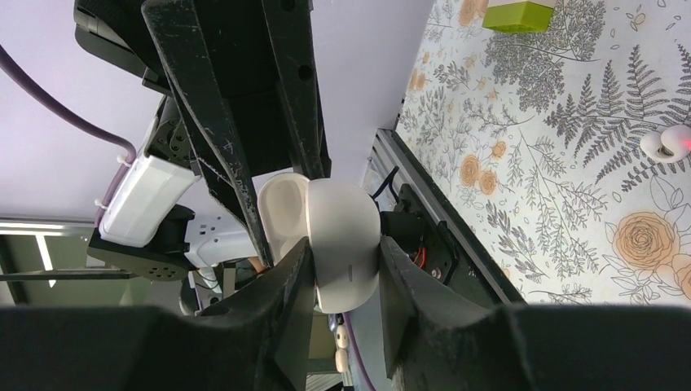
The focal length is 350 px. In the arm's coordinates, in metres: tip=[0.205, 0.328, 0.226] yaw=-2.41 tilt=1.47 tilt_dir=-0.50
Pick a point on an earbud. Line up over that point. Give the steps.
Earbud: pixel (666, 146)
Where the gripper would land: (346, 242)
Offset right in the image ≈ 0.007 m
Offset up in the image ≈ 0.073 m
Image right, in the arm's axes = (cos(yaw), sin(yaw)) = (cos(-2.41), sin(-2.41)) = (-0.744, -0.668)
Image up, in the arm's axes = (-sin(yaw), cos(yaw)) = (0.668, -0.744)
Move = offset right × image right + offset up × image up = 0.007 × (-0.744, -0.668) + 0.073 × (0.668, -0.744) = (0.044, -0.059) m
Target = tip + move = (0.205, 0.328) + (0.044, -0.059) = (0.249, 0.269) m
Length of the move = √(0.044² + (-0.059)²) = 0.074 m
Lined up before moving (within 0.02 m)? 0.074 ≥ 0.02, so no
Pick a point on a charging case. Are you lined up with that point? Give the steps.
Charging case: pixel (323, 209)
Where the gripper would land: (346, 242)
Offset right in the image ≈ 0.028 m, after correcting for the viewing angle (in raw pixels, the point is left of the landing spot)
Offset up in the image ≈ 0.004 m
Image right, in the arm's axes = (cos(yaw), sin(yaw)) = (cos(-2.41), sin(-2.41)) = (-0.744, -0.668)
Image up, in the arm's axes = (-sin(yaw), cos(yaw)) = (0.668, -0.744)
Move = offset right × image right + offset up × image up = 0.028 × (-0.744, -0.668) + 0.004 × (0.668, -0.744) = (-0.018, -0.022) m
Target = tip + move = (0.205, 0.328) + (-0.018, -0.022) = (0.187, 0.306) m
Length of the move = √((-0.018)² + (-0.022)²) = 0.028 m
Lined up (within 0.02 m)? 0.028 ≥ 0.02, so no
